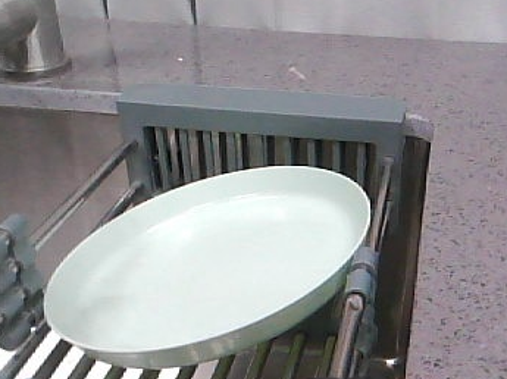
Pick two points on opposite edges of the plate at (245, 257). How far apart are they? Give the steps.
Real size ≈ 16.9 cm
Opposite edges: (49, 323), (369, 216)
Size in pixels = √((369 - 49)² + (323 - 216)²) = 337 px
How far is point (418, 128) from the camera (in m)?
0.466
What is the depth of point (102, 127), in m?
0.513
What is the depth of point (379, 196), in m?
0.434
